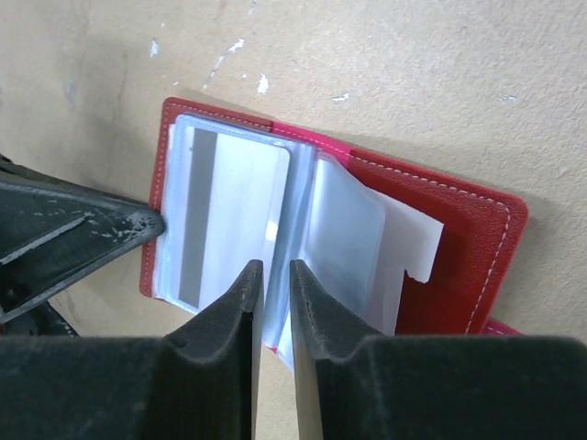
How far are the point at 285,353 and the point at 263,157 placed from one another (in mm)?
85

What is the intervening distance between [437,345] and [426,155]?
11.4 cm

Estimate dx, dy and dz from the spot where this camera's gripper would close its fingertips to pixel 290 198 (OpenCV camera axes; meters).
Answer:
(0.005, -0.026, 0.012)

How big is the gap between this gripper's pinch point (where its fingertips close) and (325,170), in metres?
0.041

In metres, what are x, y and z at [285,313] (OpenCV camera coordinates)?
(-0.004, 0.041, 0.171)

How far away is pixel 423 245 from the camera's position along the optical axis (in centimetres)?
13.6

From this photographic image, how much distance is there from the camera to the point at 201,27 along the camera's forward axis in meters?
0.179

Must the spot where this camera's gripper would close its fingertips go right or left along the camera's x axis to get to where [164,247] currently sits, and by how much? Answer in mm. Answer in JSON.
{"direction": "left", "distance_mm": 58}

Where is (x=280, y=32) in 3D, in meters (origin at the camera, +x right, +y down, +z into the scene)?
(-0.005, -0.074, 0.159)

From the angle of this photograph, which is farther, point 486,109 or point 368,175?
point 368,175

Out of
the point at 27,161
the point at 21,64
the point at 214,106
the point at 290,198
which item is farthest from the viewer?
the point at 27,161

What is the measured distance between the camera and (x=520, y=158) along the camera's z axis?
12.3 centimetres

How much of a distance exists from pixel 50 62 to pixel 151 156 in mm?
109

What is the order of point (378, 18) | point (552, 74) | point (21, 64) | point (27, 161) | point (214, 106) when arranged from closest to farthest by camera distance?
point (552, 74) → point (378, 18) → point (214, 106) → point (21, 64) → point (27, 161)

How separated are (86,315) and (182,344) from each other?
261 mm

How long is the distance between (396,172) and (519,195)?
39 millimetres

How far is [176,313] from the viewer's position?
23.1 centimetres

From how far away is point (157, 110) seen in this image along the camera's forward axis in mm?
206

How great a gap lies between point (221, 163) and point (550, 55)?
0.120m

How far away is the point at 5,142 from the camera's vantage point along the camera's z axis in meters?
0.306

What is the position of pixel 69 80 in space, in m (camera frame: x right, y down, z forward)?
(-0.140, -0.087, 0.243)

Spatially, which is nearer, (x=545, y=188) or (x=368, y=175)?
(x=545, y=188)

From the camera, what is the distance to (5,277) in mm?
172

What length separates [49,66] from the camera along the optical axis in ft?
0.825

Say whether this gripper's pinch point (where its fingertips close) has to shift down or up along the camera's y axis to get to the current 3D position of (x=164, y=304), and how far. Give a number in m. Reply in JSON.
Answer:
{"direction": "down", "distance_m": 0.033}

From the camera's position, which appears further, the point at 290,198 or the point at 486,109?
the point at 290,198

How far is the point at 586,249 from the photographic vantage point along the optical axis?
11.9 cm
